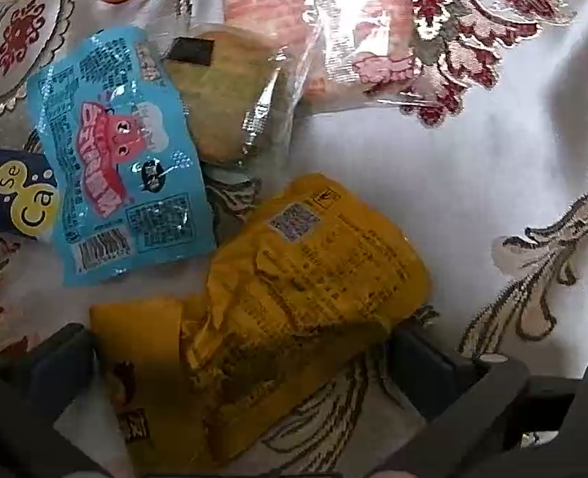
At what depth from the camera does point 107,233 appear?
0.175 m

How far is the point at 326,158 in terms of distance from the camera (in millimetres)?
192

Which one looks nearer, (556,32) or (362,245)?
(362,245)

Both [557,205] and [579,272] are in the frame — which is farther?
[557,205]

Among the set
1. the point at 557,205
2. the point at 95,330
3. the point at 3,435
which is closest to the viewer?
the point at 3,435

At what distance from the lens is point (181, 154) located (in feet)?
0.556

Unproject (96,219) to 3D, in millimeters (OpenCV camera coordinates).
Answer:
(-69, -6, 175)

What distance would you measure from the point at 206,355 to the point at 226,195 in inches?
2.92

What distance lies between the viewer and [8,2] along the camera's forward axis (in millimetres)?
234

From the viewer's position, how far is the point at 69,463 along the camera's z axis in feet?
0.196

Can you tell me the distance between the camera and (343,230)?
136 millimetres

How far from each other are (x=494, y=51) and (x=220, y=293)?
0.466ft

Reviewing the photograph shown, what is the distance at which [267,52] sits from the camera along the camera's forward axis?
0.178 meters

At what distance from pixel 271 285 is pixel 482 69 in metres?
0.125

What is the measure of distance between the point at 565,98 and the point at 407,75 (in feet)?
0.201

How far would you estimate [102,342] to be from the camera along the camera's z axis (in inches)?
4.99

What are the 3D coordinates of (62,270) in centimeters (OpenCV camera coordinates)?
(-8.5, 1.2, 18.1)

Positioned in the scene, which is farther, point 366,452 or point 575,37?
point 575,37

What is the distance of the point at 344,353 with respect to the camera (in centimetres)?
12.8

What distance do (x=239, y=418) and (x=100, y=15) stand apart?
0.184 m

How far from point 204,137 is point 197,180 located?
1.7 cm

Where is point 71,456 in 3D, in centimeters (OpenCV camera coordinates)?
(-2.9, 3.0, 6.2)

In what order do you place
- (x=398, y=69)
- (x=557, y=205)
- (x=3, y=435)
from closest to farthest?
(x=3, y=435)
(x=557, y=205)
(x=398, y=69)
